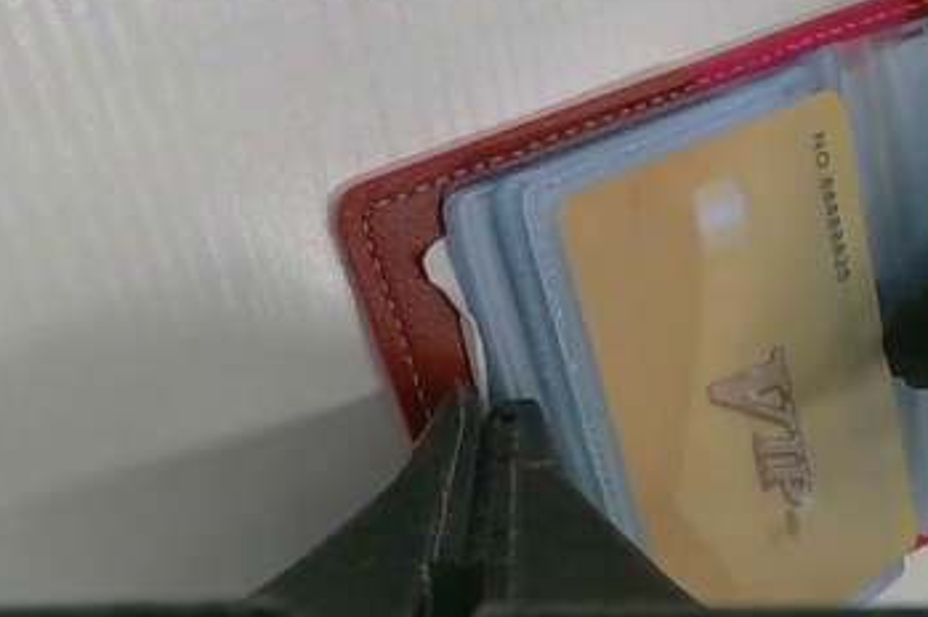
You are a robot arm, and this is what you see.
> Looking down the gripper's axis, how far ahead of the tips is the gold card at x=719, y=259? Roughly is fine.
21 millimetres.
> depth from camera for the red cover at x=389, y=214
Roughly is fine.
142 millimetres.
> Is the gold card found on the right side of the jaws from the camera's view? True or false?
True.
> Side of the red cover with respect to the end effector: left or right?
Left.
